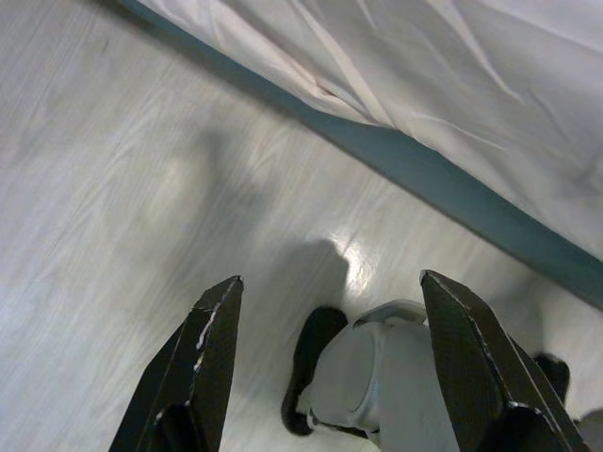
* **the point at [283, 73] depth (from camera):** 32.5 cm
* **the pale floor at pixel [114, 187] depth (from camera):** 57.2 cm
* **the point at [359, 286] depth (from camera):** 59.1 cm
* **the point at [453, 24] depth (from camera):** 21.7 cm
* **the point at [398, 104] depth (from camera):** 29.2 cm
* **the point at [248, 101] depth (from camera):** 59.6 cm
